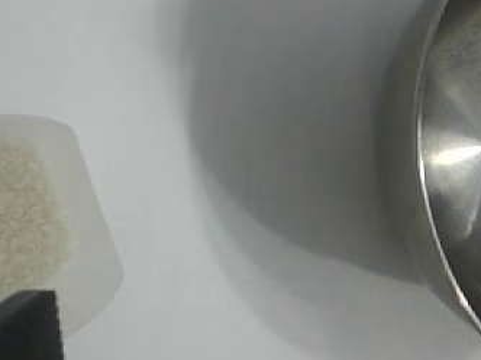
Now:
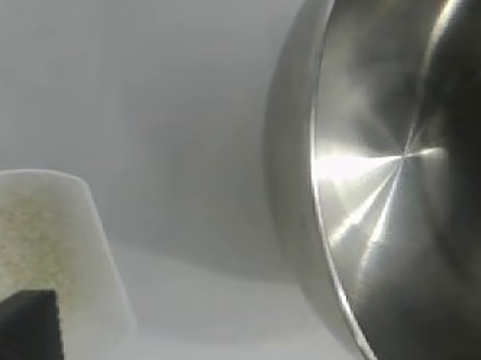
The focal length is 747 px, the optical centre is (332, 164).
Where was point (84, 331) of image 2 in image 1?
[72, 284]
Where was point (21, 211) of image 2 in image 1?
[6, 160]
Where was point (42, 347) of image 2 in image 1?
on the gripper
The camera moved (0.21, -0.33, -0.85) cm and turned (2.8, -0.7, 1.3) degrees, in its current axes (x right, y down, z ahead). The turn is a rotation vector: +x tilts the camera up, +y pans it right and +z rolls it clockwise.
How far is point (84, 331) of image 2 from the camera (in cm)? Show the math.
Match in image 1: (72, 284)
Lens distortion: small
Corrected for the turn = (72, 284) rotated by (-2.8, 0.7, -1.3) degrees = (83, 327)
Parallax in y = 327 - 331 = -4 px, too small to triangulate
Depth by eye ≈ 30.5 cm
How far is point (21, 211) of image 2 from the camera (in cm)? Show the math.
Match in image 1: (6, 160)
Lens distortion: small
Corrected for the turn = (6, 160) rotated by (-2.8, 0.7, -1.3) degrees = (17, 204)
Parallax in y = 204 - 211 = -7 px, too small to triangulate
Depth by eye ≈ 29.1 cm
